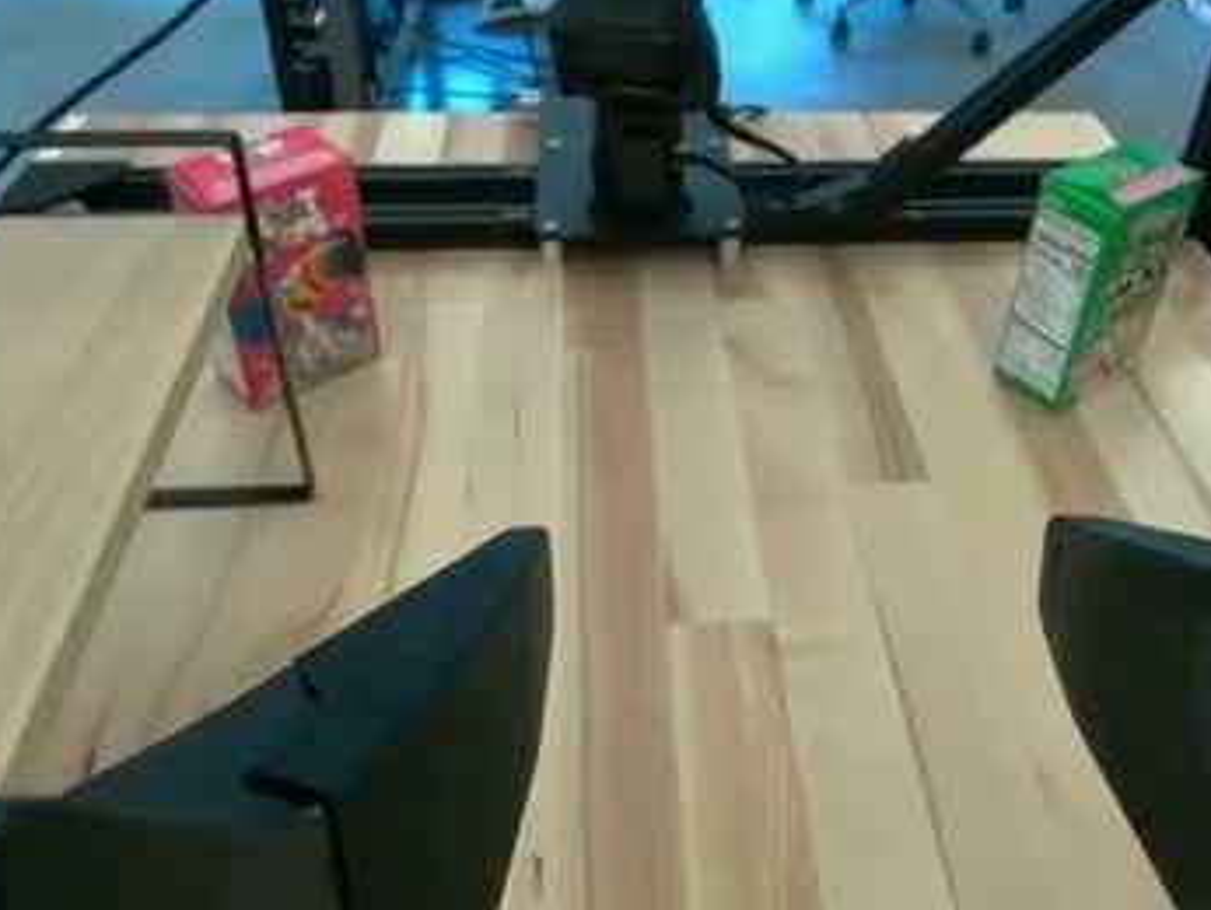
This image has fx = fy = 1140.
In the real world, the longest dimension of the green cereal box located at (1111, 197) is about 13.7 cm.
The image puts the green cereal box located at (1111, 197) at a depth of 52.8 cm.
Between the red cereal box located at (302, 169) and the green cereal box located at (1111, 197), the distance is 37.4 cm.
